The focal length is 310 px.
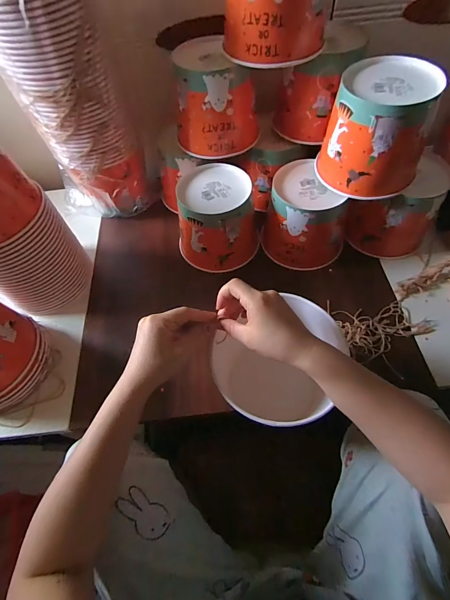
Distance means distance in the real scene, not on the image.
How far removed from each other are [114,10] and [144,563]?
1.227 m

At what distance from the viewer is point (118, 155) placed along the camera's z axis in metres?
0.591

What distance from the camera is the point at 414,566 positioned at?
363 mm

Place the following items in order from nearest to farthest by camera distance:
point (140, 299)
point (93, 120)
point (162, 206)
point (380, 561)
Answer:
point (380, 561), point (93, 120), point (140, 299), point (162, 206)

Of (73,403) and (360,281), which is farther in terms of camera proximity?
(360,281)

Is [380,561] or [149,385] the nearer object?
[149,385]

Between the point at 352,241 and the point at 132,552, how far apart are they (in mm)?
606

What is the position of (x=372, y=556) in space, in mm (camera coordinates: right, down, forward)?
(184, 320, 391)

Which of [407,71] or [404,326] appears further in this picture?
[404,326]

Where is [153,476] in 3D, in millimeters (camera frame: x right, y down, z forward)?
(-95, 234, 416)

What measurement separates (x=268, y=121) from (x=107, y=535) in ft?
2.370

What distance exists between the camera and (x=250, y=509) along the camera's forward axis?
2.412ft

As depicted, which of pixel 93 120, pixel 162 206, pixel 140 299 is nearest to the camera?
pixel 93 120

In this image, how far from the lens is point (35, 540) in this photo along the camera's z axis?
0.970 feet

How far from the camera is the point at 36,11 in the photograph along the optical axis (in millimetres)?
404

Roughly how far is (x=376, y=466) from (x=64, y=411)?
0.451 metres

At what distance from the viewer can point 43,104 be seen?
0.501m

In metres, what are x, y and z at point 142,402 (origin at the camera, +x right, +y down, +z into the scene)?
(-0.092, 0.114, 0.350)

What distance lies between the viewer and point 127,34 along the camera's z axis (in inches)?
35.63

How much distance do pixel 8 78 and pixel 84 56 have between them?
0.130 m

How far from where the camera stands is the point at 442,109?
0.675 m

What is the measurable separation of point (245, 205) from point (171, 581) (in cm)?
53.4

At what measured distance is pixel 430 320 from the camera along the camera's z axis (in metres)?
0.536
